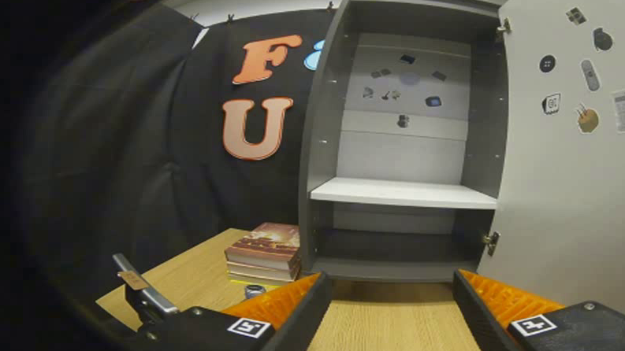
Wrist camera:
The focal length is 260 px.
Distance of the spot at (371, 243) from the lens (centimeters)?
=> Depth: 65 centimeters.
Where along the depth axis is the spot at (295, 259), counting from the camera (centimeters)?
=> It's 59 centimeters away.
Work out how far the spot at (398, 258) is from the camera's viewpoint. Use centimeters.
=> The camera is 55 centimeters from the spot at (398, 258).
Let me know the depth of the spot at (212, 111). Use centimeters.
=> 96 centimeters, roughly.
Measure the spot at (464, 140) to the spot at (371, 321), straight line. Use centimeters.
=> It's about 60 centimeters.
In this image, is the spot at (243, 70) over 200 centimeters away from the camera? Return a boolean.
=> False
